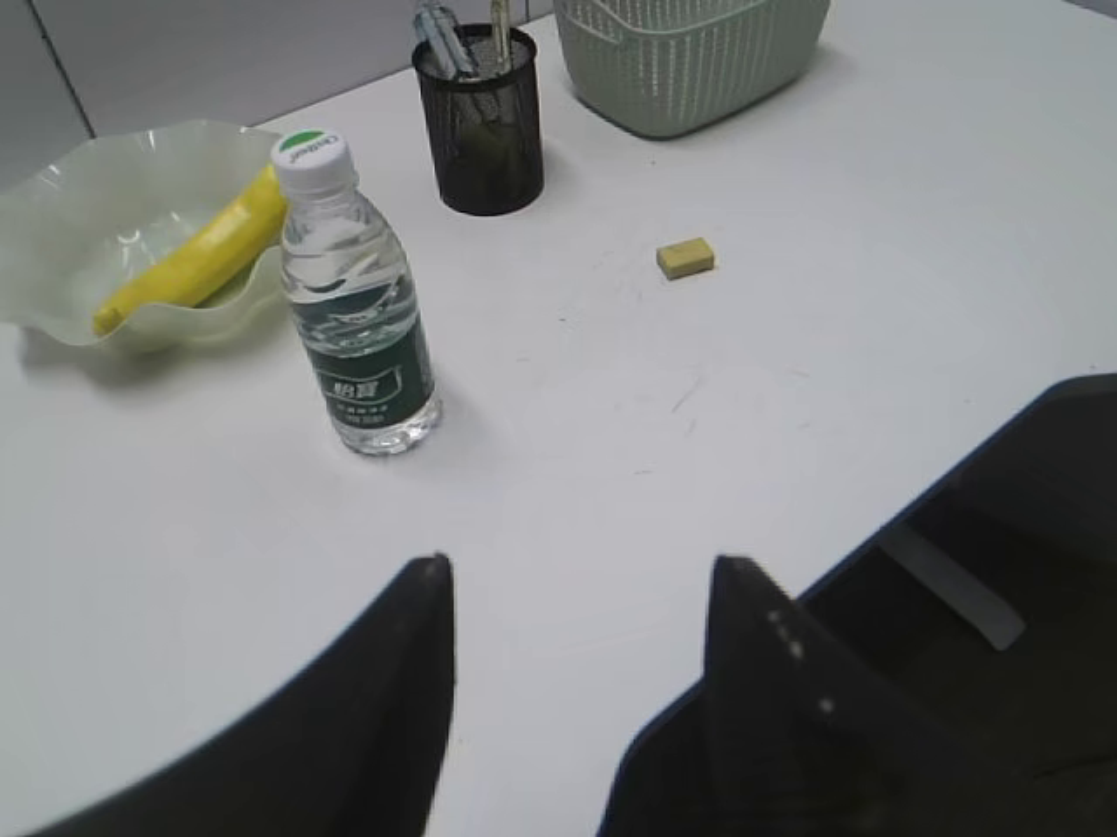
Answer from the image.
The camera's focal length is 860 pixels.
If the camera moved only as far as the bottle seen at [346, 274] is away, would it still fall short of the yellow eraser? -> yes
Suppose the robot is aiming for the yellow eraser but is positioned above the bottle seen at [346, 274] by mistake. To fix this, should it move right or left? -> right
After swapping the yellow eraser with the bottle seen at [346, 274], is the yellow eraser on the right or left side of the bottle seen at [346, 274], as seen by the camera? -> left
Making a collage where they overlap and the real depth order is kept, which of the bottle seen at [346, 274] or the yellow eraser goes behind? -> the yellow eraser
